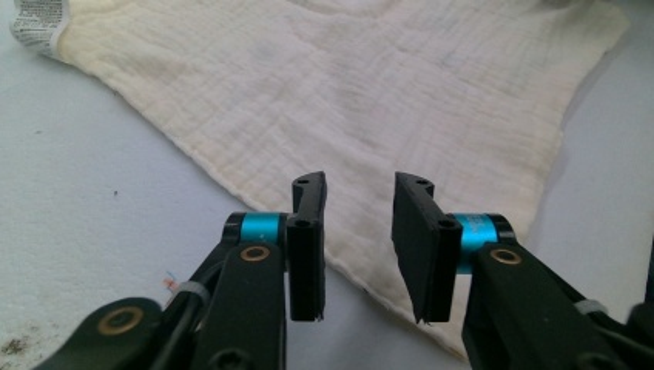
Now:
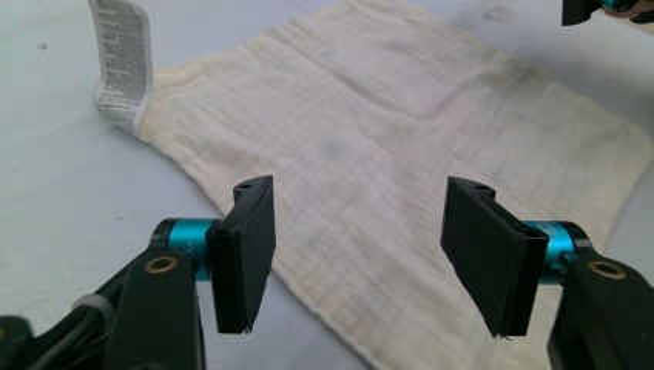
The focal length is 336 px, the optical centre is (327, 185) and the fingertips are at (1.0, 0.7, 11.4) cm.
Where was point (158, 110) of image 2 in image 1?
[80, 33]
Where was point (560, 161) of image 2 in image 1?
[518, 44]
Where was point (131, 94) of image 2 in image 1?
[48, 18]
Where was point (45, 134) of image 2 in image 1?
out of view
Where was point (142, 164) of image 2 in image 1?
[64, 83]
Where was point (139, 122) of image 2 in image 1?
[56, 43]
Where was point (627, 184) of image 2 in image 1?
[592, 58]
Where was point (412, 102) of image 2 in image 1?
[352, 3]
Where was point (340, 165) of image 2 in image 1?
[270, 65]
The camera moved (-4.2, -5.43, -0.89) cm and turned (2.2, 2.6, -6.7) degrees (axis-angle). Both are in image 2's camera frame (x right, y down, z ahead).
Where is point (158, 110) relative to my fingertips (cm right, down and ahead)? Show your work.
Same point in image 1: (80, 33)
Lens distortion: small
Without the rotation = (80, 33) rotated by (-2.2, -2.6, 6.7) degrees = (80, 15)
Disparity in y = 15 - 110 = -95 px
Pixels from centre = 15 - 185 = -170 px
Depth = (focal length × move down - pixels from centre × move ahead) / disparity = (336 × (-5.43) - (-170) × (-0.89)) / (-95) = (-1824.48 - 151.3) / (-95) = -1975.78 / (-95) = 20.8 cm
Right of the camera = (x - centre x) × depth / focal length = (158 - 327) × 20.8 / 336 = -10.5 cm
Down from the camera = (y - centre y) × depth / focal length = (110 - 185) × 20.8 / 336 = -4.6 cm
From the fingertips = (right, down, depth) - fingertips = (-10.5, -4.6, 20.8) - (1.0, 0.7, 11.4) = (-11.5, -5.3, 9.4) cm
Between the fingers? no
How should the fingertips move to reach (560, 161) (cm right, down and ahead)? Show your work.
Same point in image 1: (518, 44)
Lens distortion: small
Without the rotation = (518, 44) rotated by (-2.2, -2.6, 6.7) degrees = (510, 84)
Disparity in y = 84 - 161 = -77 px
Pixels from centre = 84 - 185 = -101 px
Depth = (focal length × move down - pixels from centre × move ahead) / disparity = (336 × (-5.43) - (-101) × (-0.89)) / (-77) = (-1824.48 - 89.89) / (-77) = -1914.37 / (-77) = 24.9 cm
Right of the camera ≈ 17.5 cm
Down from the camera ≈ -1.8 cm
From the fingertips = (right, down, depth) - fingertips = (17.5, -1.8, 24.9) - (1.0, 0.7, 11.4) = (16.5, -2.5, 13.5) cm
Between the fingers? no
